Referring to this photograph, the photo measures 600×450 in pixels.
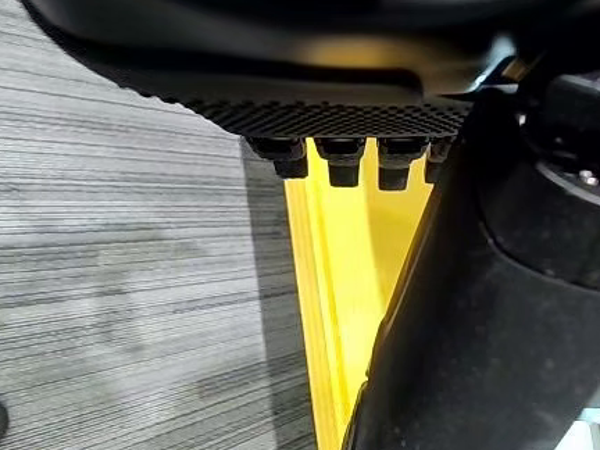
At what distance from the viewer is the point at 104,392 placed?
0.569 metres

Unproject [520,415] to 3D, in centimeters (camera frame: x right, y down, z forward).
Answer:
(3.6, 3.1, 6.4)

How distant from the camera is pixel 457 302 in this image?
0.059 m

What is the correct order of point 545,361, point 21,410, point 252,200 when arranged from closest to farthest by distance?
point 545,361
point 21,410
point 252,200

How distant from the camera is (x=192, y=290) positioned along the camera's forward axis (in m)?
0.637

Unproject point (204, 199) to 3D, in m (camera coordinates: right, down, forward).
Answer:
(-0.137, -0.038, 0.664)

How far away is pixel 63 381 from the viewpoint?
55.0 cm

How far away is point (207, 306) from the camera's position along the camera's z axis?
0.644 metres

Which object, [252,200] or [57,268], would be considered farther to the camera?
[252,200]

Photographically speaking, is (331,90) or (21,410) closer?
(331,90)

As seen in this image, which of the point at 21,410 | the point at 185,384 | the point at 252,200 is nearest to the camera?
the point at 21,410

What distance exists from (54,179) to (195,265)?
19.7 centimetres

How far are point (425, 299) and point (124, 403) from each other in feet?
1.979

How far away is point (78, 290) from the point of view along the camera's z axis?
1.870 feet

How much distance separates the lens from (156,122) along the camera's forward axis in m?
0.643

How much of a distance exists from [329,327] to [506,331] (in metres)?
0.458

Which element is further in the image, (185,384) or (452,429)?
(185,384)

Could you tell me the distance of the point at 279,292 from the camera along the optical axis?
2.316 ft

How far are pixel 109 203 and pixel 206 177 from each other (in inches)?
5.27

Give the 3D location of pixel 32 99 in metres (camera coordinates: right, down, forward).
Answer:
(-0.317, -0.153, 0.575)

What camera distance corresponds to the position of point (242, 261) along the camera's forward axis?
68.0cm

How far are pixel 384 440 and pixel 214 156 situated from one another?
641 millimetres
